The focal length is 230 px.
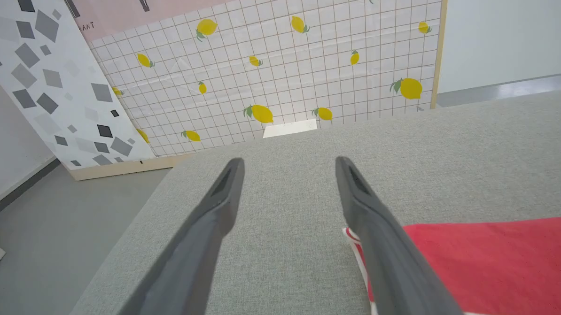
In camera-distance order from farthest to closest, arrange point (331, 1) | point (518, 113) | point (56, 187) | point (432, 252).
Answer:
1. point (56, 187)
2. point (331, 1)
3. point (518, 113)
4. point (432, 252)

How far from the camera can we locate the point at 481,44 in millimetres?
926

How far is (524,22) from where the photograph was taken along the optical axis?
862mm

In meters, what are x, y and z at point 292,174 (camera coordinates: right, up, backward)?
(0.017, -0.025, -0.338)

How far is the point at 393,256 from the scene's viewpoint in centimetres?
6.4

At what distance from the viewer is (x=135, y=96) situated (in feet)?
3.13

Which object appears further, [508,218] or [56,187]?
[56,187]

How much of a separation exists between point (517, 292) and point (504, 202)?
0.330 feet

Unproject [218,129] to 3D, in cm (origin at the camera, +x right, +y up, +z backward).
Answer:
(-28.1, 12.8, -103.5)

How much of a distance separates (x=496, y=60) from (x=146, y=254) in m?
1.43

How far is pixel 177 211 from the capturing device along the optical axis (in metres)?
0.35

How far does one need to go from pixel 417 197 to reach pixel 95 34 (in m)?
1.13

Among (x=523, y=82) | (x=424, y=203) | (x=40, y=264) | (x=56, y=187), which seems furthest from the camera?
(x=56, y=187)

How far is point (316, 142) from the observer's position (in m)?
0.40

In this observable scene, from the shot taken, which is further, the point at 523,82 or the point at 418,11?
the point at 523,82

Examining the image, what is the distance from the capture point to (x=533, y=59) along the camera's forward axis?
3.107 ft

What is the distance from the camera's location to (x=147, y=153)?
1143 millimetres

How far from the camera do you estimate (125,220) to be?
0.94m

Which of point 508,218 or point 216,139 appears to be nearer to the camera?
point 508,218

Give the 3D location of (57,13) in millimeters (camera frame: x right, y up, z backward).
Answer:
(-812, 522, -763)

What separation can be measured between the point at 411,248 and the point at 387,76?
93.4 centimetres

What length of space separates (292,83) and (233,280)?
785 mm

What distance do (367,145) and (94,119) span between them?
3.999 ft
